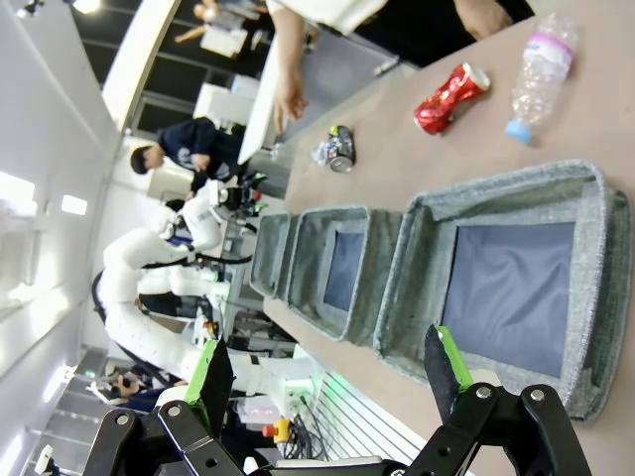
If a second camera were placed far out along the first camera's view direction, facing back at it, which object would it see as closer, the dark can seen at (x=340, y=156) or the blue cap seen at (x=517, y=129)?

The dark can

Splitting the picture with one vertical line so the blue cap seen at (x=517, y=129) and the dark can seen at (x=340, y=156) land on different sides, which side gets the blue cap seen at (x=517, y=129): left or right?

Right

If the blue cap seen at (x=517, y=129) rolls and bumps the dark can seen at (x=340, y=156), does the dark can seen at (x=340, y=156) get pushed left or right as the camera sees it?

Left

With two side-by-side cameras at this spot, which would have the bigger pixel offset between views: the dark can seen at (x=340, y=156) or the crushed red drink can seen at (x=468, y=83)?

The crushed red drink can

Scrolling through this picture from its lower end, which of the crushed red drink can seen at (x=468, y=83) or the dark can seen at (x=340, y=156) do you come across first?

The dark can

